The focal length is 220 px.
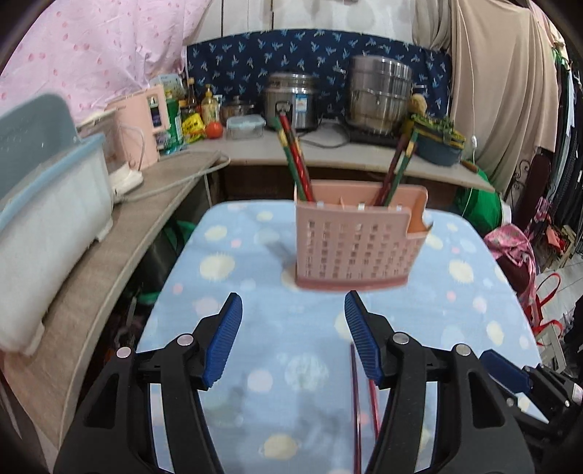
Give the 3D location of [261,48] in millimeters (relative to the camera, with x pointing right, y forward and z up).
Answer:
(-159, 836, 955)

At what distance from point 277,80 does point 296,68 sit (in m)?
0.284

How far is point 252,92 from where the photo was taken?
102.7cm

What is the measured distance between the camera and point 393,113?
718 mm

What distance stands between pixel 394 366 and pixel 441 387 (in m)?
0.026

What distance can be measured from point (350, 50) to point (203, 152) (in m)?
0.902

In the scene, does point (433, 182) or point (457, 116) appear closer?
point (433, 182)

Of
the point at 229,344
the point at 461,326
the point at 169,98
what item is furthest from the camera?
the point at 169,98

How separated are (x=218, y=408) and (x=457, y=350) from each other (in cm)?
25.3

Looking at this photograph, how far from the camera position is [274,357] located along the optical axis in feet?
0.824

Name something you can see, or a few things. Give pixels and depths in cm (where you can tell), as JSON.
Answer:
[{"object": "steel steamer pot", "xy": [379, 95], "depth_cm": 66.6}, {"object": "blue-lidded white box", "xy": [47, 204]}, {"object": "pink kettle", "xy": [139, 135]}, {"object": "blue spotted cloth", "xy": [255, 365], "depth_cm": 24.2}, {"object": "rice cooker", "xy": [292, 100], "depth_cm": 78.1}, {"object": "pink slotted utensil holder", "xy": [355, 241], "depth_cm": 26.9}]

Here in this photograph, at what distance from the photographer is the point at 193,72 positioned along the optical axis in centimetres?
91.0

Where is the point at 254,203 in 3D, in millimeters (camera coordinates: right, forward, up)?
(-91, 526, 79)

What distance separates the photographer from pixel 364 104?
72.3cm

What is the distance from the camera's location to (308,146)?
0.750m

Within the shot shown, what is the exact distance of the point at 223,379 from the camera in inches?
8.80

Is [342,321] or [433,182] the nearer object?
[342,321]

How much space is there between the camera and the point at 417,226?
0.300 meters
